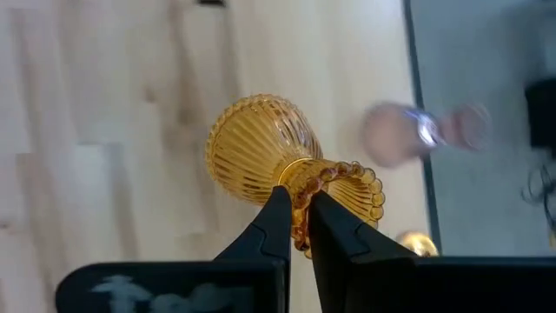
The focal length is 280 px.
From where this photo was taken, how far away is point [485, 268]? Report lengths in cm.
About 3.4 cm.
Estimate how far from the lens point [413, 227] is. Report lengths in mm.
I'd say 304 mm.
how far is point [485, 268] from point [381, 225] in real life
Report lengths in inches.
Estimated: 10.8 in.
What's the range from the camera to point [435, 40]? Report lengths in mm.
It's about 1733 mm away.
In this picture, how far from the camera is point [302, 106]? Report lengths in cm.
Around 26.1 cm.
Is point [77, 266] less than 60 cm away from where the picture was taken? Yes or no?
yes
